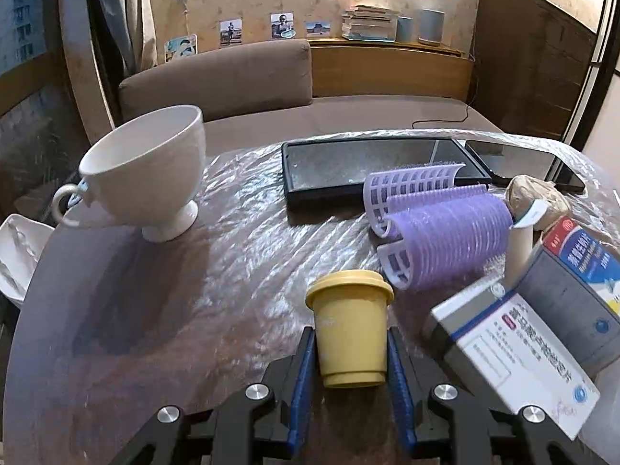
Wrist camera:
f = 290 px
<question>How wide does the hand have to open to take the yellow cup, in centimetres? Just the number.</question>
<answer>2.7</answer>
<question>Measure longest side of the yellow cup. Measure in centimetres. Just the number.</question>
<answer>4.2</answer>
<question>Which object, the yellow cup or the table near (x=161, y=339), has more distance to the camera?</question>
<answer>table</answer>
